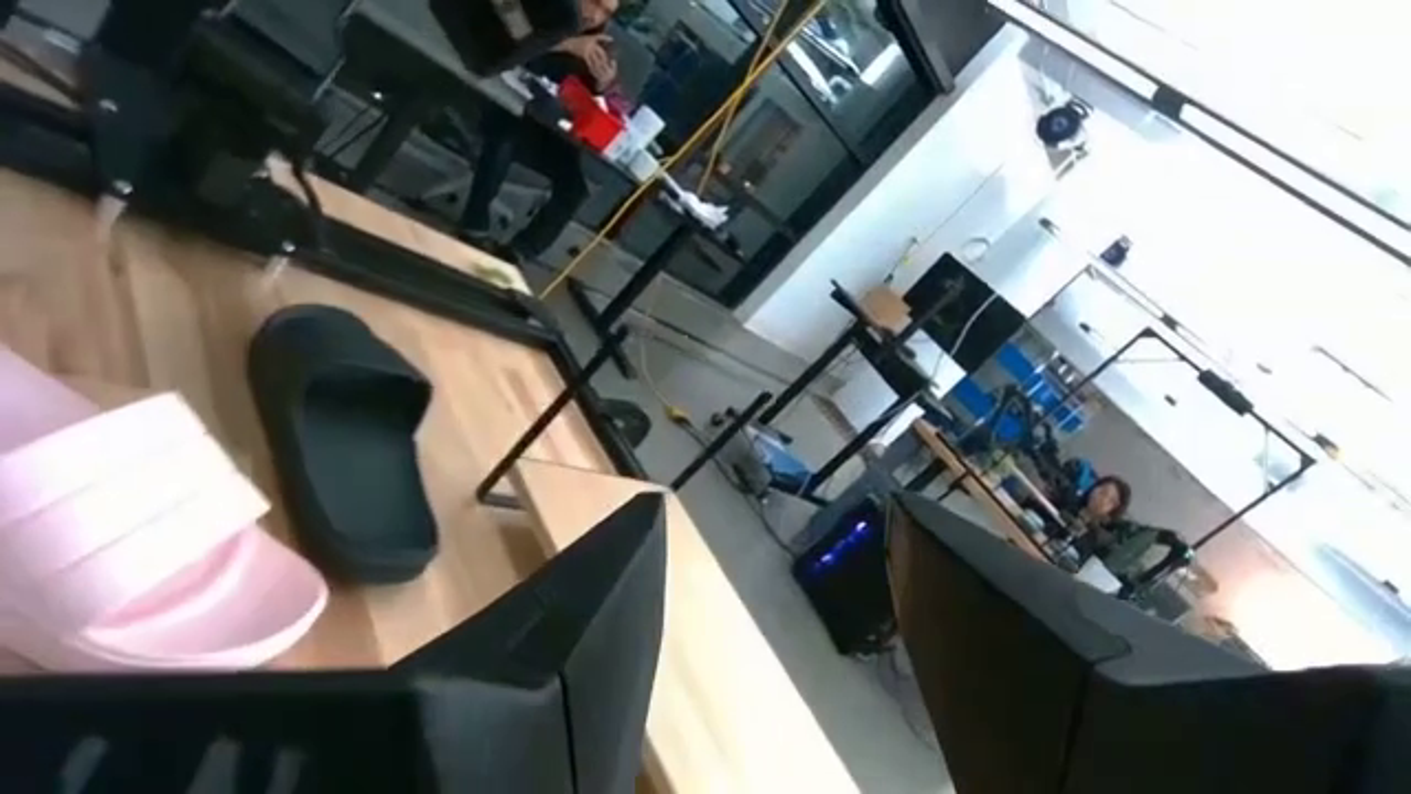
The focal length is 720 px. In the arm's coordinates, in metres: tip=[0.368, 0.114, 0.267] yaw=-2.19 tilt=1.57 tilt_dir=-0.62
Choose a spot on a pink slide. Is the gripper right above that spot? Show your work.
Pink slide: at (148, 581)
Going straight down, the gripper lands: below the picture
Error right in the picture ≈ -0.108 m
Error up in the picture ≈ 0.137 m
Picture right, in the arm's axes = (cos(yaw), sin(yaw)) = (cos(-2.19), sin(-2.19)) = (-0.580, -0.814)
Picture up, in the arm's axes = (-sin(yaw), cos(yaw)) = (0.814, -0.580)
Move = error right * picture right + error up * picture up = -0.108 * (-0.580, -0.814) + 0.137 * (0.814, -0.580) = (0.174, 0.008) m
Target = tip + move = (0.368, 0.114) + (0.174, 0.008) = (0.542, 0.122) m
Distance to move = sqrt(0.174^2 + 0.008^2) = 0.174 m
Lined up (within 0.02 m)? 0.174 >= 0.02, so no
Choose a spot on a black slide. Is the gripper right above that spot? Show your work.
Black slide: at (340, 389)
Going straight down, the gripper lands: below the picture
Error right in the picture ≈ -0.128 m
Error up in the picture ≈ 0.330 m
Picture right, in the arm's axes = (cos(yaw), sin(yaw)) = (cos(-2.19), sin(-2.19)) = (-0.580, -0.814)
Picture up, in the arm's axes = (-sin(yaw), cos(yaw)) = (0.814, -0.580)
Move = error right * picture right + error up * picture up = -0.128 * (-0.580, -0.814) + 0.330 * (0.814, -0.580) = (0.343, -0.087) m
Target = tip + move = (0.368, 0.114) + (0.343, -0.087) = (0.711, 0.027) m
Distance to move = sqrt(0.343^2 + (-0.087)^2) = 0.354 m
Lined up (within 0.02 m)? 0.354 >= 0.02, so no
